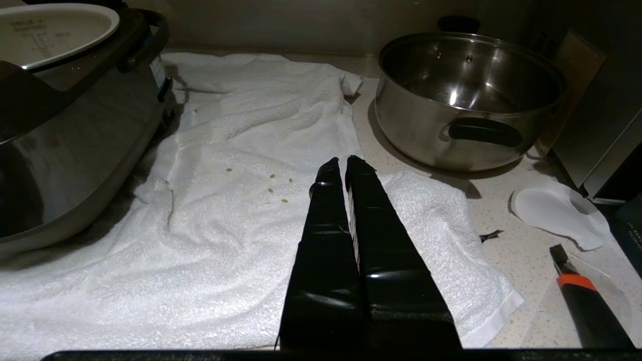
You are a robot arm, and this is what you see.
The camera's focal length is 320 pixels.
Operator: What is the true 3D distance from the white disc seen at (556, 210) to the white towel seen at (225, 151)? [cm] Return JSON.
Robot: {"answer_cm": 45.4}
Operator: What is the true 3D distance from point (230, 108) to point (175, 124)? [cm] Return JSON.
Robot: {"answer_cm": 9.1}
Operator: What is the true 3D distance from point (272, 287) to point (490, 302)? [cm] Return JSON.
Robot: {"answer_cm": 20.5}
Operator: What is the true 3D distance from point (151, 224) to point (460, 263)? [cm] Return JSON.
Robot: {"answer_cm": 33.4}
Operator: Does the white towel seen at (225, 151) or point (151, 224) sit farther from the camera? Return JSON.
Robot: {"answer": "white towel seen at (225, 151)"}
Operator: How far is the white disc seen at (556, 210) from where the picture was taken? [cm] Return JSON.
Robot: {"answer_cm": 41.2}
